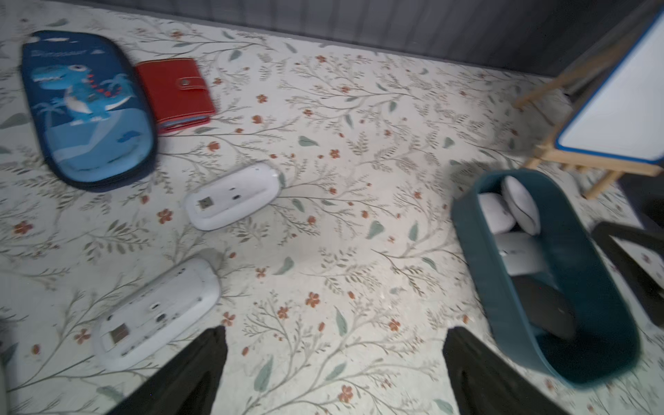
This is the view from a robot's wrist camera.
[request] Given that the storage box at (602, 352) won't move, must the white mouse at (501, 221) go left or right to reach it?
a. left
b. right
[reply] b.
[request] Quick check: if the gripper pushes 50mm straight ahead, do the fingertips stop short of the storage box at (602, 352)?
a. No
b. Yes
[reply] b.
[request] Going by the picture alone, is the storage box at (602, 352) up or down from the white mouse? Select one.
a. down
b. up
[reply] a.
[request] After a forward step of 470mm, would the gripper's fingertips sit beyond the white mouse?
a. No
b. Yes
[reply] b.
